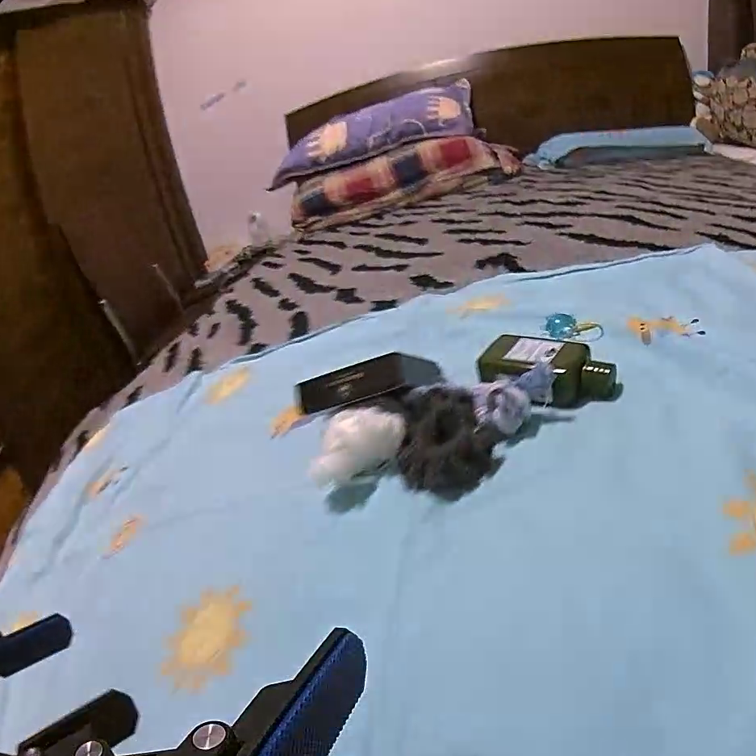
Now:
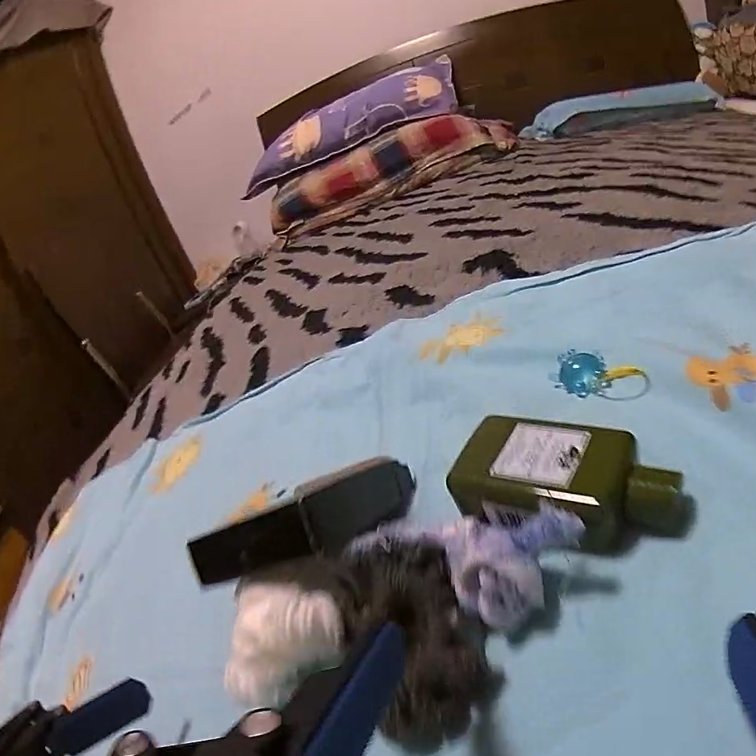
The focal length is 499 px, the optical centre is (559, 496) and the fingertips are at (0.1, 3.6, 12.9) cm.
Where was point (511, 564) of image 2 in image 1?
[515, 390]
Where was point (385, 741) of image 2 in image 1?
[426, 493]
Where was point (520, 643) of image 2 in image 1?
[514, 443]
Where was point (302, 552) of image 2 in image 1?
[380, 393]
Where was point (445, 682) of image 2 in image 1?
[472, 450]
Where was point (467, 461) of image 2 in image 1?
[489, 353]
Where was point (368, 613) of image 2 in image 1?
[424, 422]
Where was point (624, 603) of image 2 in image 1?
[577, 425]
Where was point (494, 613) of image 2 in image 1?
[503, 418]
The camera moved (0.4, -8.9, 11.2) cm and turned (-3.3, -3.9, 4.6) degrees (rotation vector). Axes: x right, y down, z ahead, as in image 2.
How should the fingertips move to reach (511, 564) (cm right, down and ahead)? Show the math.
Match in image 1: (515, 390)
Lens distortion: small
Without the rotation = (515, 390) rotated by (3.3, 3.9, -4.6) degrees = (539, 363)
Parallax in y = 363 - 564 = -201 px
Pixels from centre = 363 - 496 = -133 px
Depth = (focal length * move down - pixels from centre * move ahead) / parallax = (499 * (-8.9) - (-133) * 11.2) / (-201) = (-4441.1 - (-1489.6)) / (-201) = -2951.5 / (-201) = 14.7 cm
Right of the camera = (x - centre x) * depth / focal length = (511 - 559) * 14.7 / 499 = -1.4 cm
Down from the camera = (y - centre y) * depth / focal length = (564 - 496) * 14.7 / 499 = 2.0 cm
From the fingertips = (right, down, depth) - fingertips = (-1.4, 2.0, 14.7) - (0.1, 3.6, 12.9) = (-1.5, -1.6, 1.8) cm
Between the fingers? no
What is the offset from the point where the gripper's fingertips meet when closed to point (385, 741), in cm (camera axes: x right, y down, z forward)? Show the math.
Match in image 1: (426, 493)
Lens distortion: too large to triangulate
Estimated depth ~ 14.1 cm
Right of the camera ~ -5.7 cm
Down from the camera ~ 8.0 cm
From the fingertips = (right, down, depth) - fingertips = (-5.7, 8.0, 14.1) - (0.1, 3.6, 12.9) = (-5.8, 4.4, 1.2) cm
Between the fingers? no
